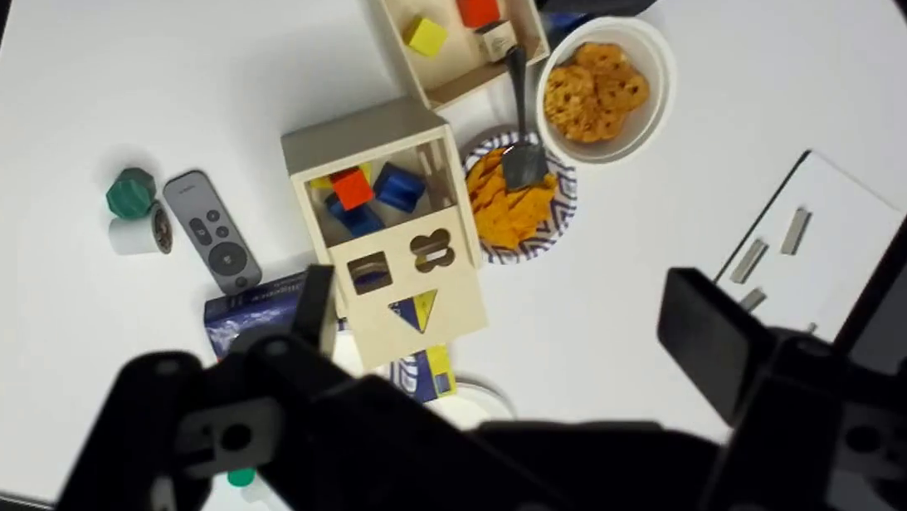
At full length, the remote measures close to 14 cm.
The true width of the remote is 5 cm.
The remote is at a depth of 63 cm.
